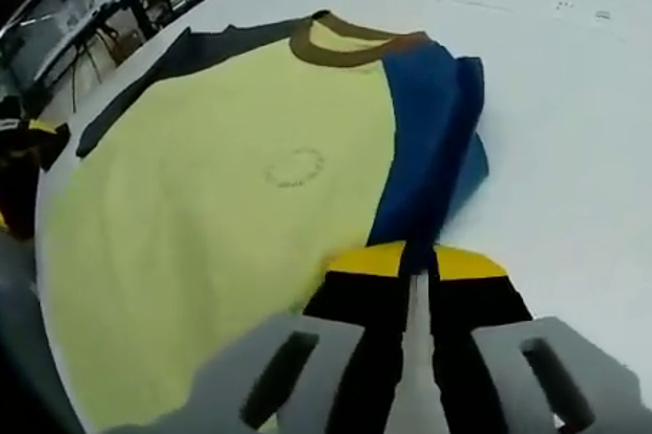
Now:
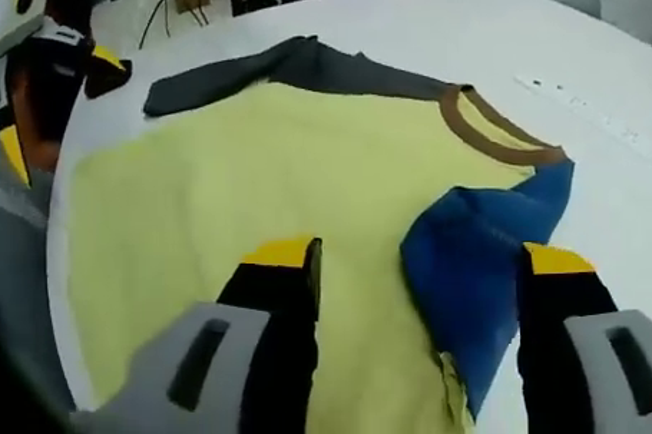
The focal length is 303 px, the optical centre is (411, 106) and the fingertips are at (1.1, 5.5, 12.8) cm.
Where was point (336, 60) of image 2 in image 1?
[207, 42]
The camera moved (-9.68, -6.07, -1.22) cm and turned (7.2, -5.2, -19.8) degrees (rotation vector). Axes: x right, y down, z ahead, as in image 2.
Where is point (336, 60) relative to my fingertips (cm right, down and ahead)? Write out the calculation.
Match in image 1: (207, 42)
Lens distortion: too large to triangulate
Depth by eye ≈ 34.7 cm
Right of the camera ≈ -9.0 cm
Down from the camera ≈ -5.4 cm
From the fingertips = (right, down, depth) - fingertips = (-9.0, -5.4, 34.7) - (1.1, 5.5, 12.8) = (-10.1, -10.9, 21.9) cm
Between the fingers? no
